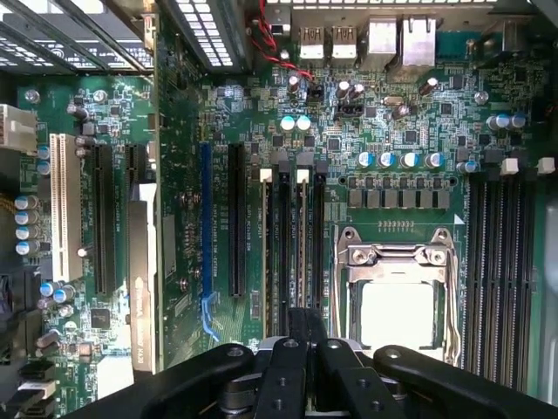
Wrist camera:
1. The point at (62, 264) — depth in mm? Digits only.
199
2. Tell me the distance from the camera to the motherboard near (401, 123). Give it in mm. Digits only.
204
3. Which is nearer to the camera, would you say: the point at (212, 364) or the CPU socket near (398, 288)?
point at (212, 364)
4. Camera-to-point at (273, 243) range in mm? Digits only.
205
5. From the camera, how far is the point at (85, 286) in mm? Digits only.
213
6. If I'm looking through this camera, how far away is the point at (417, 305) in mm? Digits only.
203
7. Determine whether the point at (544, 66) is located at a distance greater than 100mm from the camera. Yes or no?
Yes
